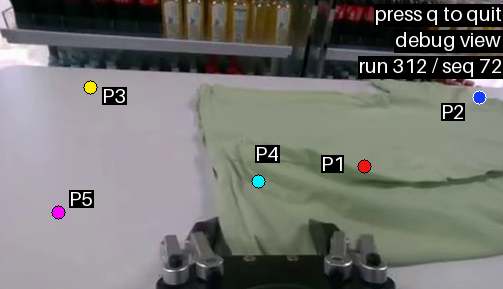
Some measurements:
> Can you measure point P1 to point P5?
Roughly 284 millimetres.
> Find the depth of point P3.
Roughly 420 millimetres.
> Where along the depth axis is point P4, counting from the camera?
Roughly 281 millimetres.
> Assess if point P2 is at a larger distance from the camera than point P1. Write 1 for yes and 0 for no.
1
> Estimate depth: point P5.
Roughly 224 millimetres.
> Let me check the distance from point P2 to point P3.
Roughly 659 millimetres.
